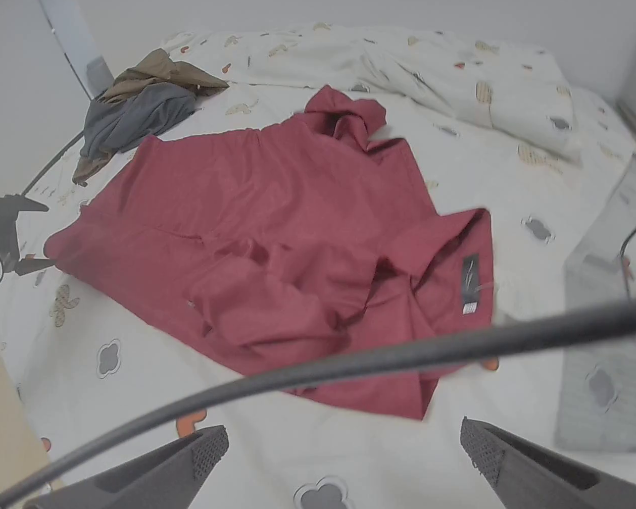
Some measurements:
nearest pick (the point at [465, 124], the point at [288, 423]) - the point at [288, 423]
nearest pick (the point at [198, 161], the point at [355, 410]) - the point at [355, 410]
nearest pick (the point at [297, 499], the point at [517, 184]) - the point at [297, 499]
